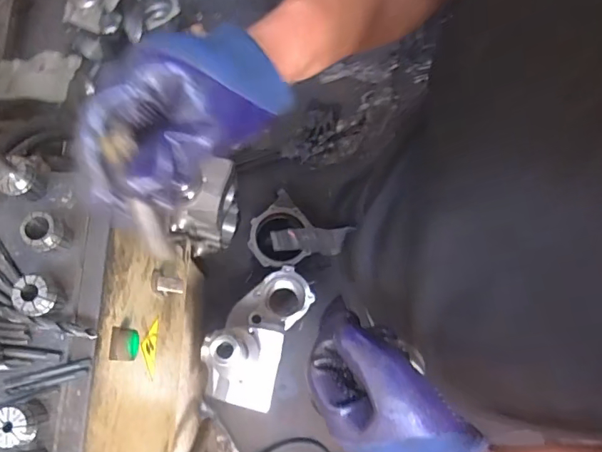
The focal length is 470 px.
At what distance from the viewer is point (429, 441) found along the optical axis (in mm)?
291

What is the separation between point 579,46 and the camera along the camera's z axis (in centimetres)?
22.4

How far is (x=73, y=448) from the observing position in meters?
0.34

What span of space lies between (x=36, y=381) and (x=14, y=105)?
2.440 ft

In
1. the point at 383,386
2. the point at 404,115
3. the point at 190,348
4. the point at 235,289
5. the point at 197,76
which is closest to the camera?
the point at 197,76

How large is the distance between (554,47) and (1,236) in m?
0.41

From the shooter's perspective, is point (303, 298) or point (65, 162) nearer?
point (65, 162)

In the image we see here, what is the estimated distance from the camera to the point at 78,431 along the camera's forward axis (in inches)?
13.45

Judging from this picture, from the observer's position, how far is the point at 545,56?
0.788 ft

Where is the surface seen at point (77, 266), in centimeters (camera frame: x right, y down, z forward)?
(-19.3, 3.6, 38.0)

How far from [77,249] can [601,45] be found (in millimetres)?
373

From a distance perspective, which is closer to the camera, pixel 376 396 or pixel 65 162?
pixel 376 396

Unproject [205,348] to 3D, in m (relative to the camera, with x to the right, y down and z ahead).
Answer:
(-0.210, 0.267, 0.980)

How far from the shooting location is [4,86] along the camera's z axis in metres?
0.90

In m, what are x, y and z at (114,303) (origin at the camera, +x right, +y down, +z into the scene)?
(-0.171, 0.071, 0.406)

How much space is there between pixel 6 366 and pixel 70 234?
117mm

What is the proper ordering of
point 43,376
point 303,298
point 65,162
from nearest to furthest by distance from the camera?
point 43,376, point 65,162, point 303,298

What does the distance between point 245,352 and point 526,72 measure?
76.0 centimetres

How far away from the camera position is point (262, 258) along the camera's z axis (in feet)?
3.88

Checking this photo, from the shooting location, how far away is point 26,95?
858 millimetres

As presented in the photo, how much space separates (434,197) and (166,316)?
412 millimetres

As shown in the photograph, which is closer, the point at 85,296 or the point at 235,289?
the point at 85,296

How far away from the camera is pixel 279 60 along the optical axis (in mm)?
309
